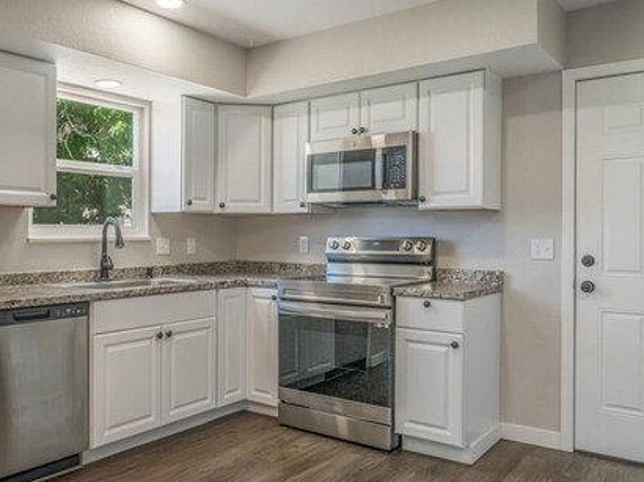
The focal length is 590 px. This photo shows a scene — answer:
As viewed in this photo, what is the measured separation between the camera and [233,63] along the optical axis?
12.3 feet

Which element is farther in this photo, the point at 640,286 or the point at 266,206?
the point at 266,206

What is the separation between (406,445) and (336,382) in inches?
19.5

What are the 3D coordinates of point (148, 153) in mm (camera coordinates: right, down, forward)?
(-1194, -606, 3959)

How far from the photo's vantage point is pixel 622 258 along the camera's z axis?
3.31 m

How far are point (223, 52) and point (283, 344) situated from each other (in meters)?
1.86

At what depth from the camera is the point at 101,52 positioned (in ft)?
9.48

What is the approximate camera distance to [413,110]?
3499 millimetres

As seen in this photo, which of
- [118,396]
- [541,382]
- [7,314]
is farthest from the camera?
[541,382]

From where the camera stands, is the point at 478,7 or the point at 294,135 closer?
the point at 478,7

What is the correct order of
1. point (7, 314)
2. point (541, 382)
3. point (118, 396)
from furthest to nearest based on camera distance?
1. point (541, 382)
2. point (118, 396)
3. point (7, 314)

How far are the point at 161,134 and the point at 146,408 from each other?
1806mm

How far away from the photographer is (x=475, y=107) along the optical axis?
3.32m

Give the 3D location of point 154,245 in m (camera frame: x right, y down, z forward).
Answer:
(-1.15, 0.03, 3.96)

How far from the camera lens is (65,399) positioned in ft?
8.84

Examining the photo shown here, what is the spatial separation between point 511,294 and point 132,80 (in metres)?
2.52

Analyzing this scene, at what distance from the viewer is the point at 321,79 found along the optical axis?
11.6 feet

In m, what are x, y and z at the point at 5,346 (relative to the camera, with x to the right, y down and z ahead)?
(-1.38, 0.46, 2.45)

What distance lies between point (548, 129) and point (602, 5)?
685 millimetres

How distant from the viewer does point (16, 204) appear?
2831 mm

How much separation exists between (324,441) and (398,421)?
0.45 meters

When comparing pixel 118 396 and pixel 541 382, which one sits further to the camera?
pixel 541 382

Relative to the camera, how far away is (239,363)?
3756 millimetres
